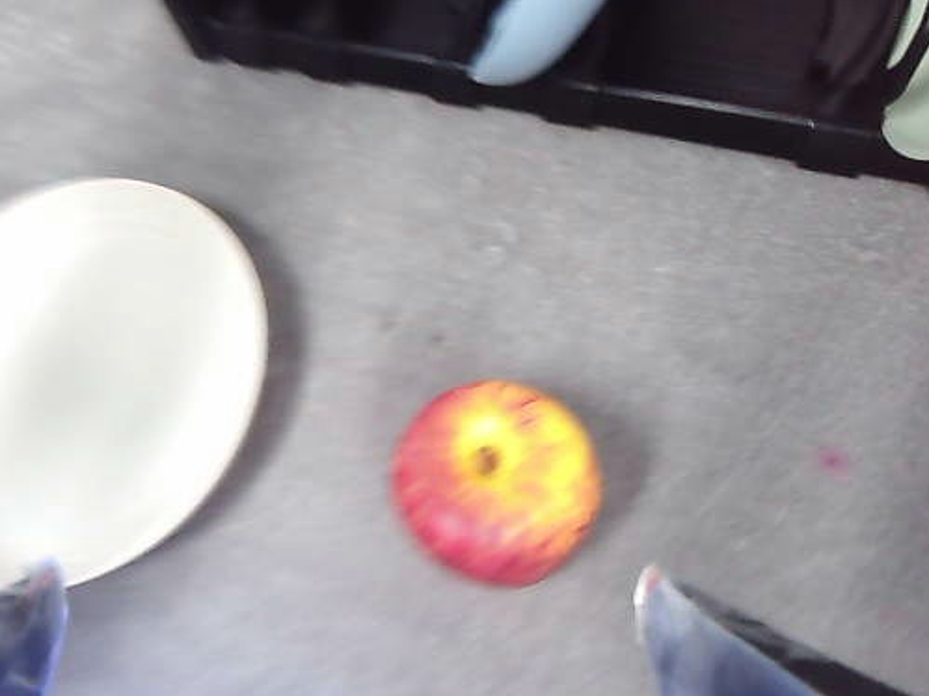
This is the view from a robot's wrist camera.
### fingers to the yellow plate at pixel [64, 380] how far
I need it in inches.
around 12.3 inches

### The apple is how far from the camera (inches)?
around 10.9 inches

### how far left or right do the fingers have to go to be in line with the apple
I need it in inches.
right: 1.8 inches

